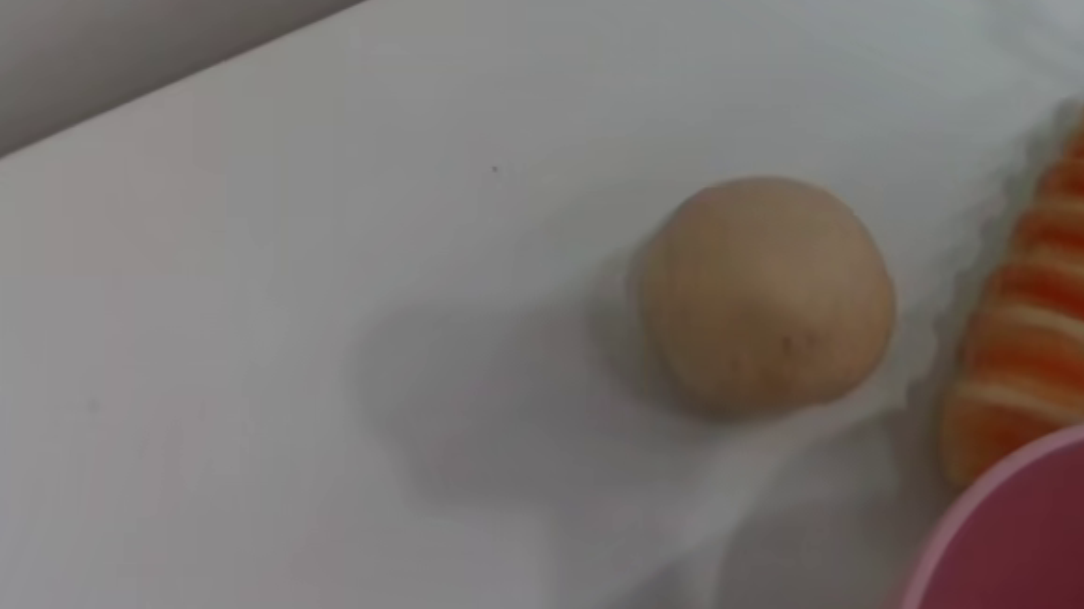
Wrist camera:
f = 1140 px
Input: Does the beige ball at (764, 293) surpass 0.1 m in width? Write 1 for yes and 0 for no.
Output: 0
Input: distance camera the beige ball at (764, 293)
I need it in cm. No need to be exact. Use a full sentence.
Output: Measured from the camera, the beige ball at (764, 293) is 27 cm away.
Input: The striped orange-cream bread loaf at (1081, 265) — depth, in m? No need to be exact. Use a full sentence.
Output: In this image, the depth of the striped orange-cream bread loaf at (1081, 265) is roughly 0.27 m.
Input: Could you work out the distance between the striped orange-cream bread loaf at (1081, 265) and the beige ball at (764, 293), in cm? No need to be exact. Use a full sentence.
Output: Between the striped orange-cream bread loaf at (1081, 265) and the beige ball at (764, 293), the distance is 8 cm.
